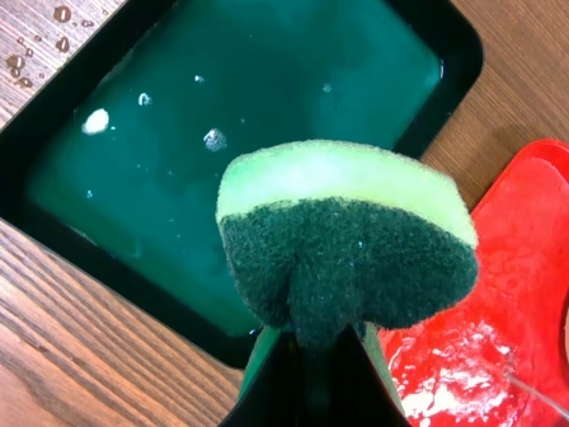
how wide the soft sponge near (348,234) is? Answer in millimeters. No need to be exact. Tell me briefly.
Side to side, the width of the soft sponge near (348,234) is about 45 mm.
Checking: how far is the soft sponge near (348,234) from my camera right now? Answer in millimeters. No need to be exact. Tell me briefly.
From the lens, the soft sponge near (348,234) is about 73 mm away.
